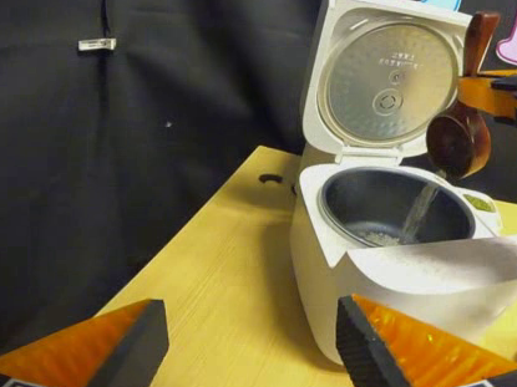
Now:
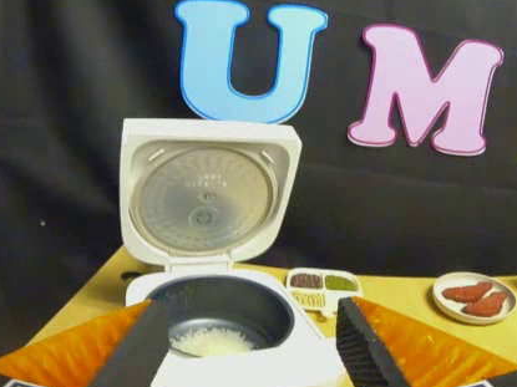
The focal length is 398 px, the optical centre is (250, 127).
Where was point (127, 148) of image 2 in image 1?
[333, 13]
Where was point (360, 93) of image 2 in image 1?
[511, 12]
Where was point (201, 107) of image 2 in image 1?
hidden
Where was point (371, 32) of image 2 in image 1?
out of view
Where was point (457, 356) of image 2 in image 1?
on the gripper
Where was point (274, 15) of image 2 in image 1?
out of view
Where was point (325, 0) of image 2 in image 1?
out of view
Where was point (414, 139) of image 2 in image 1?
out of view
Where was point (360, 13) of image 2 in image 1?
out of view
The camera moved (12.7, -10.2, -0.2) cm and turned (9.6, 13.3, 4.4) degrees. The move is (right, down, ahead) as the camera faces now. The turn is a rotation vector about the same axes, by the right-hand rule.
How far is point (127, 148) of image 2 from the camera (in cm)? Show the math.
Same point in image 1: (333, 13)
Lens distortion: too large to triangulate
Depth by eye: about 46.7 cm
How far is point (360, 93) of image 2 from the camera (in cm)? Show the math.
Same point in image 1: (511, 12)
Lens distortion: too large to triangulate
Depth by eye: about 84.5 cm
